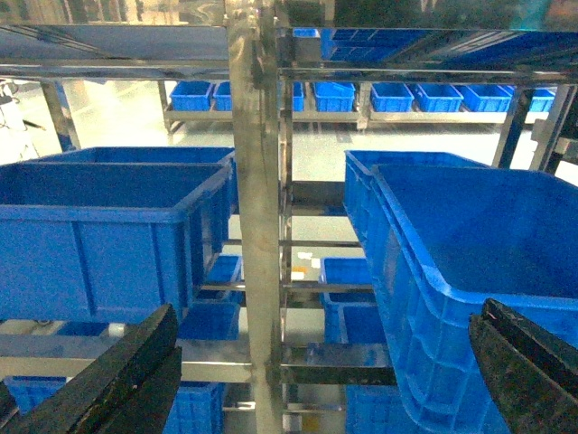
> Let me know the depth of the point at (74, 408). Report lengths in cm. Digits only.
6.3
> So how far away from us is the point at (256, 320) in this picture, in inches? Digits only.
16.5
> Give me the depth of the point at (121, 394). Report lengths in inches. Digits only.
2.8
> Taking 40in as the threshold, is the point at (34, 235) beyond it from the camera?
no
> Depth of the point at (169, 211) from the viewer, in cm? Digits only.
45.3
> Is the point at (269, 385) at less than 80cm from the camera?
yes
